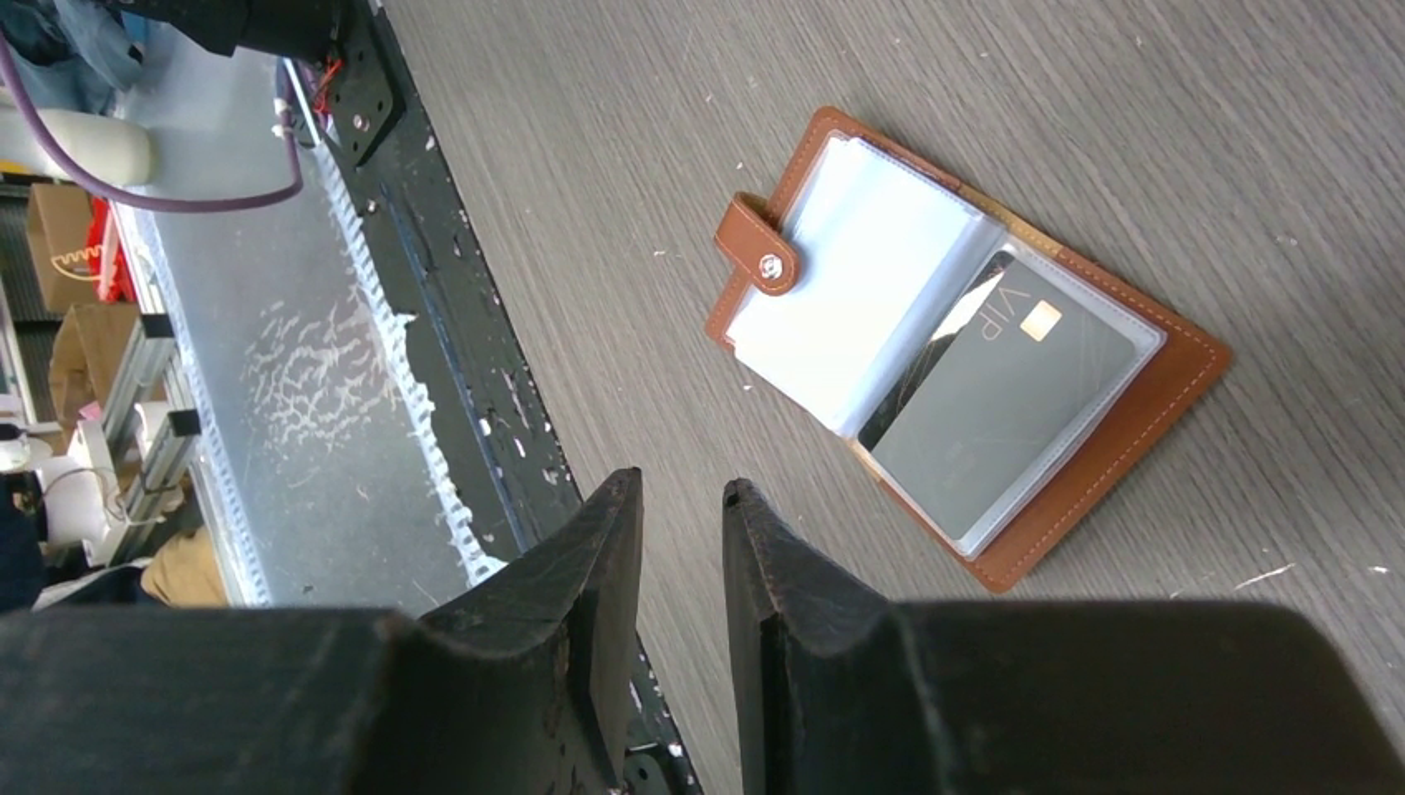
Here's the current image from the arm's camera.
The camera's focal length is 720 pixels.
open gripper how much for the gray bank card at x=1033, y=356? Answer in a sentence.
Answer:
The gray bank card at x=1033, y=356 has a width of 58 millimetres.
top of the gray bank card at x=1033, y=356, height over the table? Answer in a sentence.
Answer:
Measured up from the table, the highest point of the gray bank card at x=1033, y=356 is at 21 millimetres.
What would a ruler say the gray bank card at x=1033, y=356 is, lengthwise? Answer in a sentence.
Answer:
In real life, the gray bank card at x=1033, y=356 is about 92 millimetres long.
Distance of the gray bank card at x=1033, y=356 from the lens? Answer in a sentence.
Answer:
The estimated depth of the gray bank card at x=1033, y=356 from the camera is 227 millimetres.
